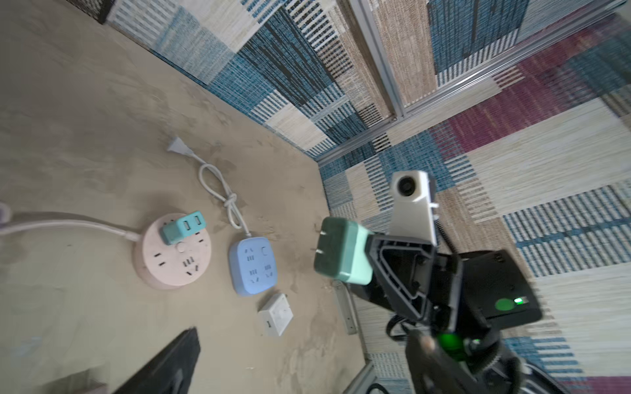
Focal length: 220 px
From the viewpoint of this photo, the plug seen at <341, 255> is 154 millimetres away.
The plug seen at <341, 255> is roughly 38 millimetres across.
